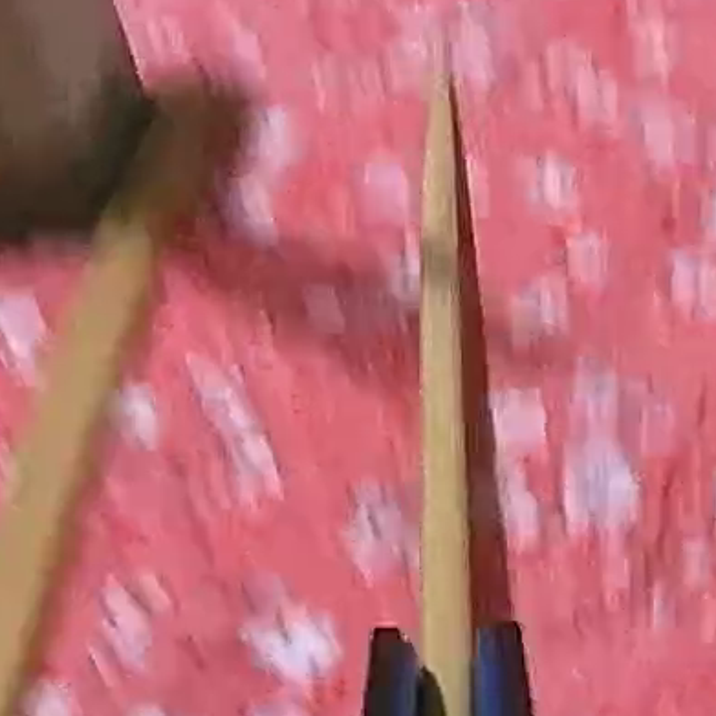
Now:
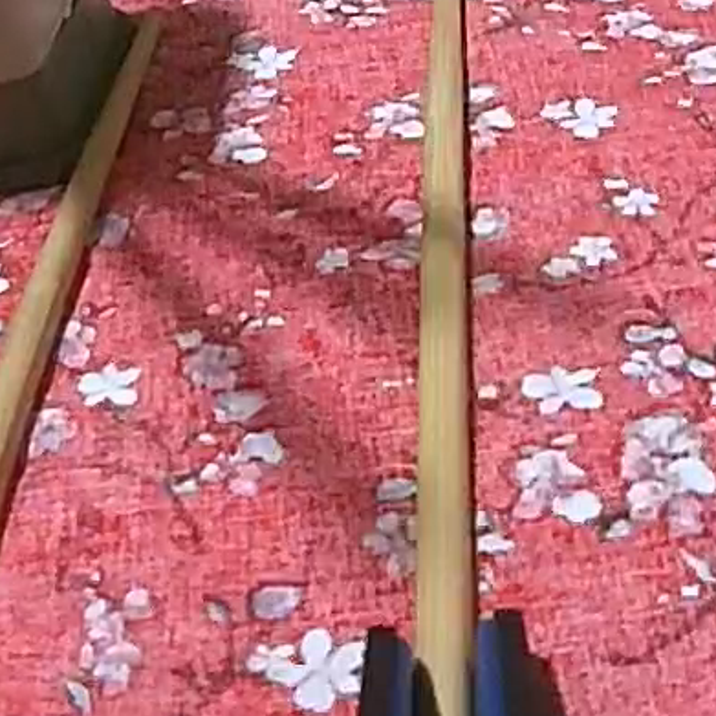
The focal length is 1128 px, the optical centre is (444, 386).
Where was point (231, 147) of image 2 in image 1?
[240, 197]
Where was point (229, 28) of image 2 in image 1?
[240, 88]
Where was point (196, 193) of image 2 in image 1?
[208, 238]
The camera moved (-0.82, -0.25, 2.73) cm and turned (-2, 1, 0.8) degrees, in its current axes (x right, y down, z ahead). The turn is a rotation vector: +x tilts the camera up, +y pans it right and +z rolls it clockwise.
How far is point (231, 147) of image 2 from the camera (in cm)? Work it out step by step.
Match in image 1: (240, 197)
Lens distortion: too large to triangulate
Depth by eye ≈ 20.3 cm
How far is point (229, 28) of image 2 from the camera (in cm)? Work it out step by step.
Match in image 1: (240, 88)
Lens distortion: too large to triangulate
Depth by eye ≈ 23.0 cm
